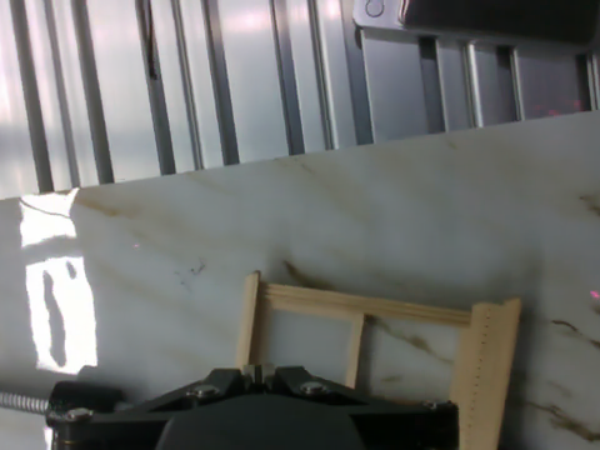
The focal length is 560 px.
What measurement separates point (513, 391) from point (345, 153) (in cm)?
16.8

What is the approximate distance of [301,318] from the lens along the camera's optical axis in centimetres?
33.8

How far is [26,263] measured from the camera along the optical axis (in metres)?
0.360

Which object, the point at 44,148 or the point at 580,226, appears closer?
the point at 580,226

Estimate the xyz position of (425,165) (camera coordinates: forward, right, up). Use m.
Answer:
(0.330, 0.072, 0.034)

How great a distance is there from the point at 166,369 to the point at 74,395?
5.6 cm

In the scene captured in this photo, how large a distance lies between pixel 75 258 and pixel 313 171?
0.531 feet

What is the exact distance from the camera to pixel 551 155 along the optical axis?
0.323m

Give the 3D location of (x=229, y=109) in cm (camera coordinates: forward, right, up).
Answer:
(34.1, -4.3, 7.0)

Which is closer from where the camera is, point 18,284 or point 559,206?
point 559,206

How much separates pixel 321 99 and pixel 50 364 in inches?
9.56

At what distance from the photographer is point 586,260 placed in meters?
0.325

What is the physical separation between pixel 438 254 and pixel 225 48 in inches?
6.93

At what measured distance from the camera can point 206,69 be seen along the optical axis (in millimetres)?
341

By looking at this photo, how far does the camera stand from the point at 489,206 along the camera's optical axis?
0.328 metres

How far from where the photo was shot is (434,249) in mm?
333

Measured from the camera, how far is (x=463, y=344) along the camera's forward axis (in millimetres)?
318

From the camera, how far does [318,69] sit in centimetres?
33.5

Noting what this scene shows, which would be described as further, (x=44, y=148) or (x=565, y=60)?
(x=44, y=148)

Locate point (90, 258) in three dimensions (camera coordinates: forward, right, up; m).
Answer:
(0.355, -0.134, -0.021)

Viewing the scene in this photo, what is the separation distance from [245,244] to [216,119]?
79 millimetres
